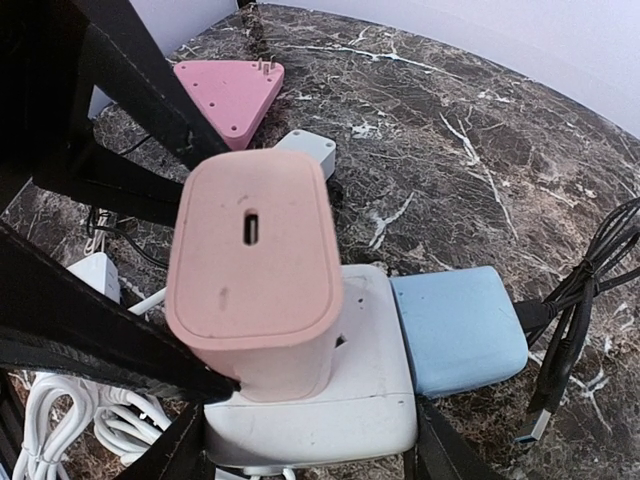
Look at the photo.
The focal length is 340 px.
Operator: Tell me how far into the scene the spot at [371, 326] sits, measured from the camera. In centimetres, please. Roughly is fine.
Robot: 9 centimetres
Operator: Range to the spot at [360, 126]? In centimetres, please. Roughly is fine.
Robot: 35 centimetres
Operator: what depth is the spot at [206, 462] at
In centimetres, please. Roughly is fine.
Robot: 8 centimetres
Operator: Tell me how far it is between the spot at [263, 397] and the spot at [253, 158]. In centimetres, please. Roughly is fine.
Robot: 5 centimetres
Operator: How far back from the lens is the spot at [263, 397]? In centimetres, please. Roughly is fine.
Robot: 7 centimetres
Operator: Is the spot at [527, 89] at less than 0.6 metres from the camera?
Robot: yes
